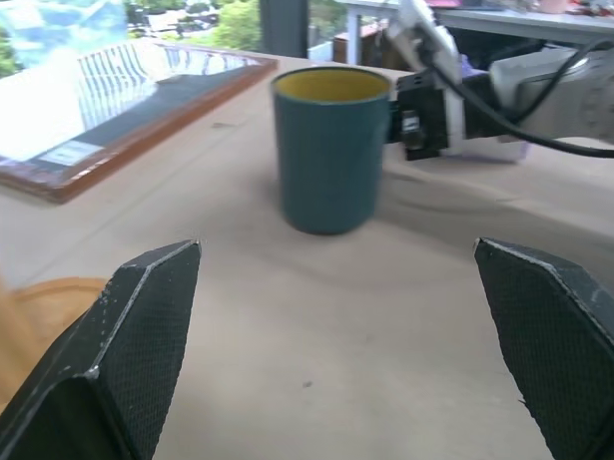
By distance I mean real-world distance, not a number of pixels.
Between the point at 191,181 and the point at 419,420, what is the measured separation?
0.261m

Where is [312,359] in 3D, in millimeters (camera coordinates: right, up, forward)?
(3, -65, 198)

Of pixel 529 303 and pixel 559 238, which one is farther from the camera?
pixel 559 238

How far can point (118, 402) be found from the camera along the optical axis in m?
0.059

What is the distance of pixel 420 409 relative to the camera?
177 millimetres

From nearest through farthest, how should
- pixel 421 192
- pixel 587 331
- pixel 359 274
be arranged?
pixel 587 331 < pixel 359 274 < pixel 421 192

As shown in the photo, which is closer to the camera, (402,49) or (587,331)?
(587,331)

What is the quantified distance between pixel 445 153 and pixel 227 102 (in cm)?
30.1

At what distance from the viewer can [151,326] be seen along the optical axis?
0.228 feet

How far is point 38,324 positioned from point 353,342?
160 mm

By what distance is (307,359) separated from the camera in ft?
0.650

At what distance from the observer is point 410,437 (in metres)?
0.167

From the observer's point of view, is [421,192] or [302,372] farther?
[421,192]

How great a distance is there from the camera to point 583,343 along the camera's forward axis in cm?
6.2

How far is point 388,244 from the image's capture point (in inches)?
10.60

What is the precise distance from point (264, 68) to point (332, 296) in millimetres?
427

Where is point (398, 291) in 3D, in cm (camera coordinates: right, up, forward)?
(5.4, -3.7, 23.5)

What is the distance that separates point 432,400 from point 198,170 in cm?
27.2

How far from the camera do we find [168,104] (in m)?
0.448

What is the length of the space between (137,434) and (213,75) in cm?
53.6

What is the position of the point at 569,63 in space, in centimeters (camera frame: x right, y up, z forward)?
(16.9, 10.8, 25.2)

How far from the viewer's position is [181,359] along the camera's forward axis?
85mm

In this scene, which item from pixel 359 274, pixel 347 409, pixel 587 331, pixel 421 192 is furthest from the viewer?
pixel 421 192
